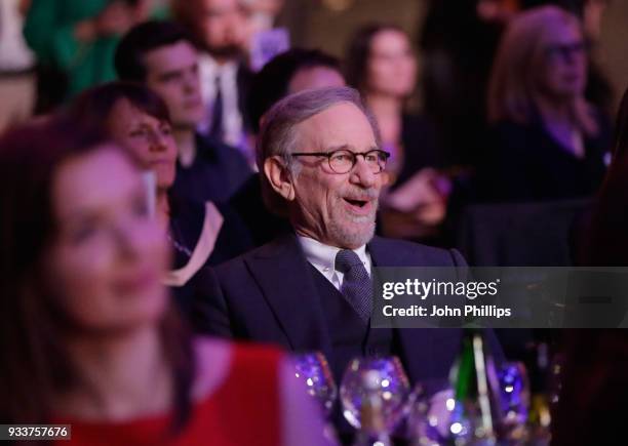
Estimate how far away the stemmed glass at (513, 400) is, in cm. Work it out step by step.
Endpoints: (512, 361), (515, 441)
Physical size ≈ 17.7 cm
Size in pixels = √((515 − 512)² + (441 − 361)²) = 80 px
Focal length ≈ 2640 px
Distance from the camera = focal length × physical size / size in pixels = 2640 × 17.7 / 80 = 584.1 cm
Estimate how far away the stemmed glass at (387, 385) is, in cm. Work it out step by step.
Endpoints: (391, 356), (391, 432)
Physical size ≈ 16.3 cm
Size in pixels = 432 − 356 = 76 px
Distance from the camera = focal length × physical size / size in pixels = 2640 × 16.3 / 76 = 566.2 cm
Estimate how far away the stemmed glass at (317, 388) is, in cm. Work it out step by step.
Endpoints: (293, 355), (332, 410)
Physical size ≈ 14.9 cm
Size in pixels = √((332 − 293)² + (410 − 355)²) = 67 px
Distance from the camera = focal length × physical size / size in pixels = 2640 × 14.9 / 67 = 587.1 cm
